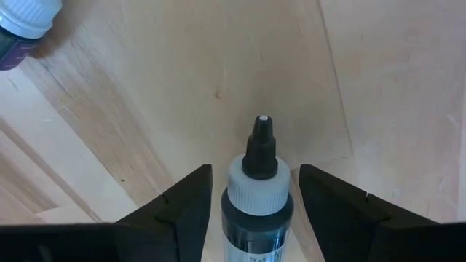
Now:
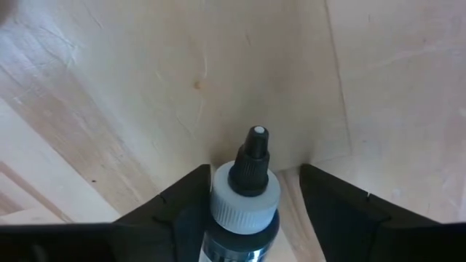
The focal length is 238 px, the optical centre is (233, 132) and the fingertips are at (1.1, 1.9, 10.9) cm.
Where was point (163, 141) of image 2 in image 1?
[186, 144]
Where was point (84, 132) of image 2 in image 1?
[119, 137]
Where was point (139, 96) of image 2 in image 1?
[168, 105]
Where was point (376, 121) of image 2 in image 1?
[372, 126]
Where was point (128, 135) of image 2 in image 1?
[156, 139]
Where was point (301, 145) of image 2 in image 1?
[306, 146]
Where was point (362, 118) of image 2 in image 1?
[360, 122]
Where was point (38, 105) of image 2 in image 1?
[82, 112]
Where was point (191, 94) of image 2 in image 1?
[212, 103]
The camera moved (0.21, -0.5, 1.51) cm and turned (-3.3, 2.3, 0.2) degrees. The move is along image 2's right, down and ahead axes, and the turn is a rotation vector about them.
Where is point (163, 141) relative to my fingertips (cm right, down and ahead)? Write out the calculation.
Match in image 1: (186, 144)
Lens distortion: small
Without the rotation = (186, 144) rotated by (3.3, -2.3, -0.2) degrees = (176, 131)
Shift in x = 176 - 163 = 13 px
Pixels from centre = 176 - 233 = -57 px
Depth = (focal length * move right - pixels from centre * move ahead) / shift = (238 * 0.21 - (-57) * 1.51) / 13 = (49.98 - (-86.07)) / 13 = 136.05 / 13 = 10.5 cm
Right of the camera = (x - centre x) * depth / focal length = (163 - 233) * 10.5 / 238 = -3.1 cm
Down from the camera = (y - centre y) * depth / focal length = (141 - 132) * 10.5 / 238 = 0.4 cm
Offset = (right, down, depth) - fingertips = (-3.1, 0.4, 10.5) - (1.1, 1.9, 10.9) = (-4.2, -1.5, -0.4) cm
Is that point where the fingertips would close? maybe
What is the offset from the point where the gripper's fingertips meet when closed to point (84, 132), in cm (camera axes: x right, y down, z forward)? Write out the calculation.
Match in image 1: (119, 137)
Lens distortion: small
Without the rotation = (119, 137) rotated by (3.3, -2.3, -0.2) degrees = (107, 124)
Shift in x = 107 - 84 = 23 px
Pixels from centre = 107 - 233 = -126 px
Depth = (focal length * move right - pixels from centre * move ahead) / shift = (238 * 0.21 - (-126) * 1.51) / 23 = (49.98 - (-190.26)) / 23 = 240.24 / 23 = 10.4 cm
Right of the camera = (x - centre x) * depth / focal length = (84 - 233) * 10.4 / 238 = -6.5 cm
Down from the camera = (y - centre y) * depth / focal length = (132 - 132) * 10.4 / 238 = 0.0 cm
Offset = (right, down, depth) - fingertips = (-6.5, 0.0, 10.4) - (1.1, 1.9, 10.9) = (-7.6, -1.9, -0.5) cm
Is that point where the fingertips would close? no
